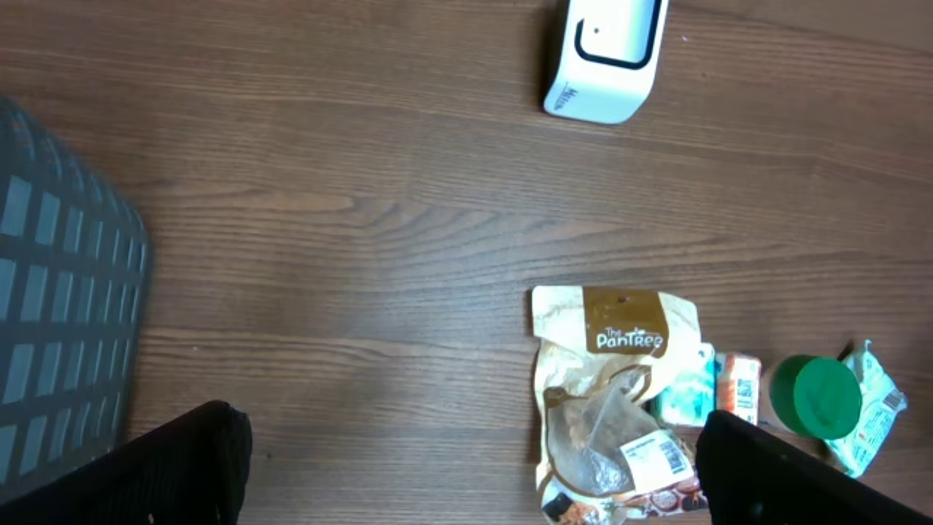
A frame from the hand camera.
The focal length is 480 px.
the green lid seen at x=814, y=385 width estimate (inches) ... 2.9
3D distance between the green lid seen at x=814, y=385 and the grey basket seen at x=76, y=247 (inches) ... 20.5
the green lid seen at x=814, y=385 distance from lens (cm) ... 37.9
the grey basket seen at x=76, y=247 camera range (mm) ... 255
